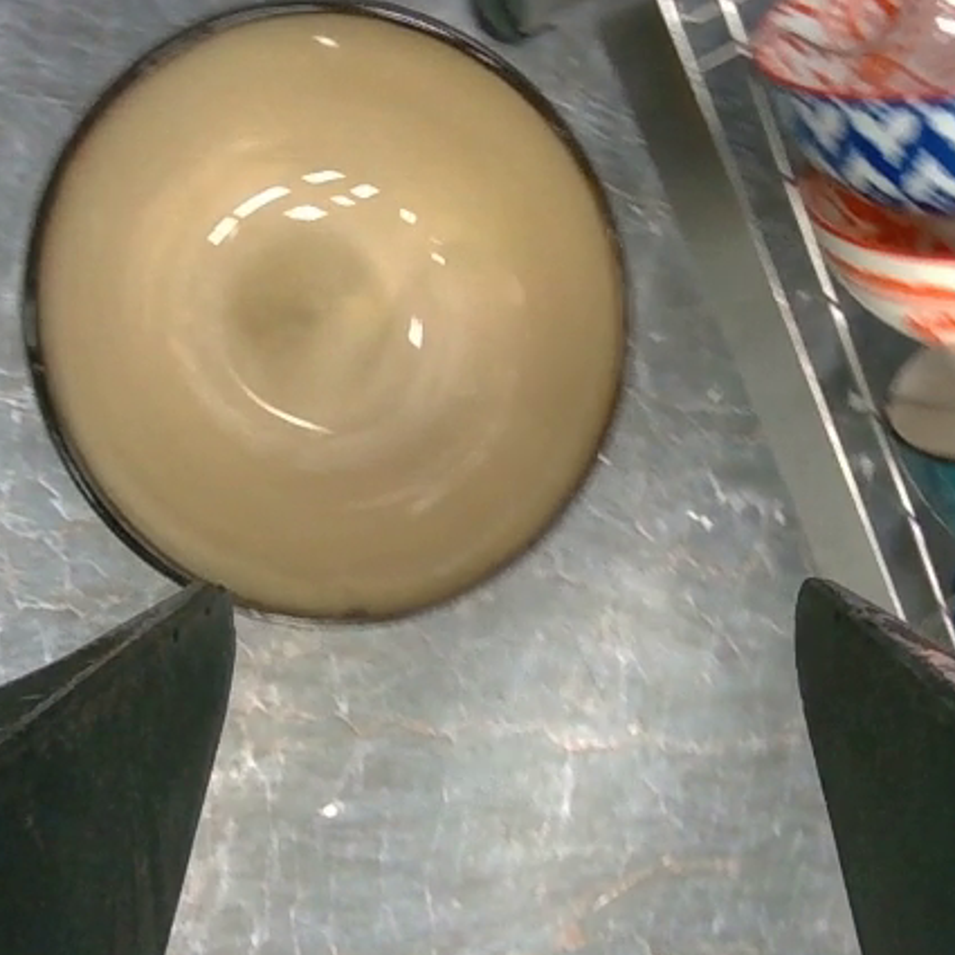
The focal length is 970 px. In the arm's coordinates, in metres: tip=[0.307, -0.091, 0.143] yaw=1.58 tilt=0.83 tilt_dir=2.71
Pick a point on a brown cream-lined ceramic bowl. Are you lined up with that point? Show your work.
Brown cream-lined ceramic bowl: at (326, 277)
Spot straight below the gripper: (344, 504)
Error right in the picture: about 0.000 m
Error up in the picture: about 0.055 m
Picture right, in the arm's axes = (cos(yaw), sin(yaw)) = (cos(1.58), sin(1.58)) = (-0.009, 1.000)
Picture up, in the arm's axes = (-sin(yaw), cos(yaw)) = (-1.000, -0.009)
Move = error right * picture right + error up * picture up = 0.000 * (-0.009, 1.000) + 0.055 * (-1.000, -0.009) = (-0.055, 0.000) m
Goal = tip + move = (0.307, -0.091) + (-0.055, 0.000) = (0.252, -0.091) m
Distance to move = sqrt((-0.055)^2 + 0.000^2) = 0.055 m
Lined up (within 0.02 m)? 0.055 >= 0.02, so no
